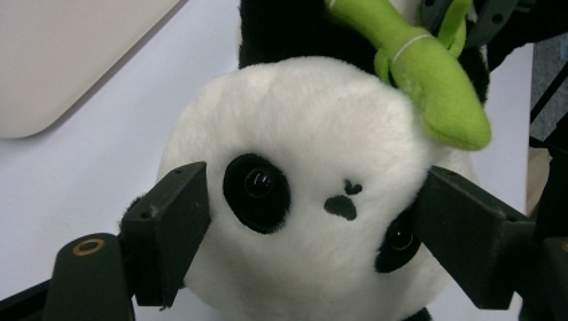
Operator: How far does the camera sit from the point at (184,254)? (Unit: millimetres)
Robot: Around 74 millimetres
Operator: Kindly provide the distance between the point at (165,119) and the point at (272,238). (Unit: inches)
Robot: Around 7.1 inches
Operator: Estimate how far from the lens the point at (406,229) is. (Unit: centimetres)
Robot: Around 8.2 centimetres
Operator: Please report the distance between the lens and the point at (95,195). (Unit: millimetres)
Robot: Around 201 millimetres
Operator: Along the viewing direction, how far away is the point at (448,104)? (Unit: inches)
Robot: Around 3.0 inches
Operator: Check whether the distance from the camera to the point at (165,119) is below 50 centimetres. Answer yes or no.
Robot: Yes
